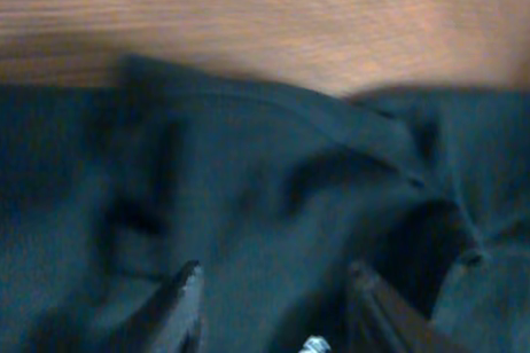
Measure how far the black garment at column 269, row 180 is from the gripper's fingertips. 9.5 centimetres
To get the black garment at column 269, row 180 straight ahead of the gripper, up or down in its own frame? down
